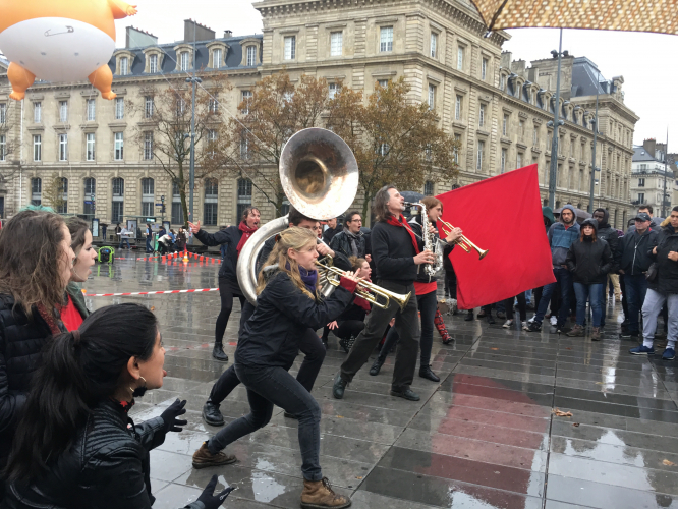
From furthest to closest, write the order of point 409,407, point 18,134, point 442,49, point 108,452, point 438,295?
point 18,134 → point 442,49 → point 438,295 → point 409,407 → point 108,452

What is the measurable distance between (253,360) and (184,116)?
39.2m

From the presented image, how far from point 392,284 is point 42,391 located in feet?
13.1

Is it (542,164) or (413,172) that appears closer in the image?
(413,172)

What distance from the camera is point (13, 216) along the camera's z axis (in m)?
2.58

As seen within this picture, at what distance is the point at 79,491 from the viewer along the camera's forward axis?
1752 mm

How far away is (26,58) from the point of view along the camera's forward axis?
7719 mm

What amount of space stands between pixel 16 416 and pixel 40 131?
2280 inches

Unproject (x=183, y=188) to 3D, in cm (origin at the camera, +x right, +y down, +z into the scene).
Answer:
(-1073, -454, 4103)

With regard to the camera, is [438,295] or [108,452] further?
[438,295]

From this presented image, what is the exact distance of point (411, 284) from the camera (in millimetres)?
5664

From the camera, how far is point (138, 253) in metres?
34.8

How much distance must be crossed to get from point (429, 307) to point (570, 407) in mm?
1657

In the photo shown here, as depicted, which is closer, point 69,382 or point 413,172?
point 69,382

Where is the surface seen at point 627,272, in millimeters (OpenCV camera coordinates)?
(4575, 282, 9414)

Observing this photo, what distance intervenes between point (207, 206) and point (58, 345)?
4992cm

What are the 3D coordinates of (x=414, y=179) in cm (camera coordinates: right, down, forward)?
(454, -448, 3556)

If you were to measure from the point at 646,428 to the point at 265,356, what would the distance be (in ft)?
11.5

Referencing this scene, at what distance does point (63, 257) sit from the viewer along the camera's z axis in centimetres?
256

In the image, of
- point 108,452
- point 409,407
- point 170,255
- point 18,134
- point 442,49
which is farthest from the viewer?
point 18,134

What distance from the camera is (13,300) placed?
2320 millimetres

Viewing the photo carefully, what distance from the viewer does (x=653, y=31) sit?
2113 mm

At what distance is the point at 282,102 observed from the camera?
36.5 meters
